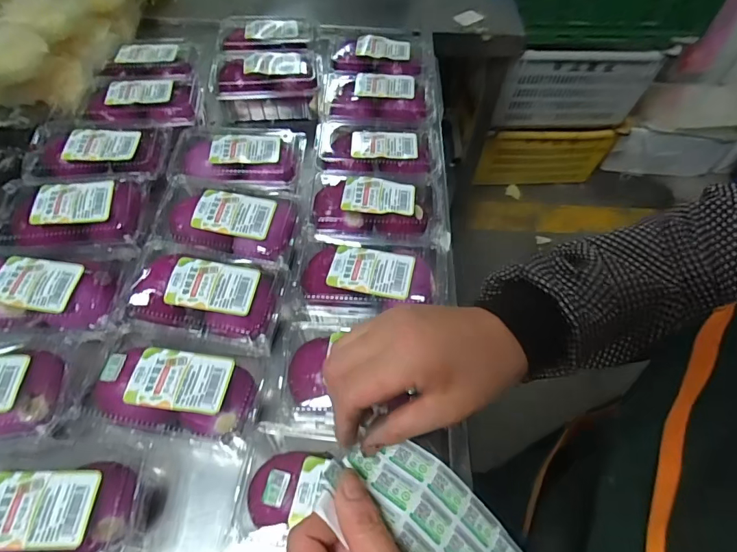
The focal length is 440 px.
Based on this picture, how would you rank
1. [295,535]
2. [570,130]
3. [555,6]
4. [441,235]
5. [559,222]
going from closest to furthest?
[295,535] < [441,235] < [555,6] < [570,130] < [559,222]

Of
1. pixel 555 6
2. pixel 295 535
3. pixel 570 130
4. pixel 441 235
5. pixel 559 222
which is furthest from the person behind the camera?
pixel 559 222

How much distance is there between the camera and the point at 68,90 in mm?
682

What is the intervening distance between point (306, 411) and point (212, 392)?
0.294ft

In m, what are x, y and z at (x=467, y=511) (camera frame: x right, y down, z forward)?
(0.062, 0.147, 0.274)

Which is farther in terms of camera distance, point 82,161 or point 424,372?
point 82,161

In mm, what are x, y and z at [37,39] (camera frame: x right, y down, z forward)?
(-480, -343, 650)

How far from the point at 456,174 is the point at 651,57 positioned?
0.589 m

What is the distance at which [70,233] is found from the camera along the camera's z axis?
1.723 feet

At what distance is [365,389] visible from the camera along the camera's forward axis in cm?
24.4

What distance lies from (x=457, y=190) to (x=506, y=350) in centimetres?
123.1

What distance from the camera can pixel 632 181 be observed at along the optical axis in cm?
162.8

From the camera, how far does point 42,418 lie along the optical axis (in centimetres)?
42.4

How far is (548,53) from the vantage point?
111.6cm

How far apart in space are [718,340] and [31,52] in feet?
2.818

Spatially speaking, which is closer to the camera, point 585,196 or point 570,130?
point 570,130

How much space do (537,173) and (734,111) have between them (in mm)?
640

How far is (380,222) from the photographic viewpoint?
0.530 meters

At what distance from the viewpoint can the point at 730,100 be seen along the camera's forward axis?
1445 mm

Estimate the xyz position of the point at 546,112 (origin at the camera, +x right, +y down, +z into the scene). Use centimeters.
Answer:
(52.8, -48.6, 130.7)

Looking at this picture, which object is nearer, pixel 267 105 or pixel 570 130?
pixel 267 105

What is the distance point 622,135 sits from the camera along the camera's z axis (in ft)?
4.541

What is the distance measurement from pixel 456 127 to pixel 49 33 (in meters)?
1.045
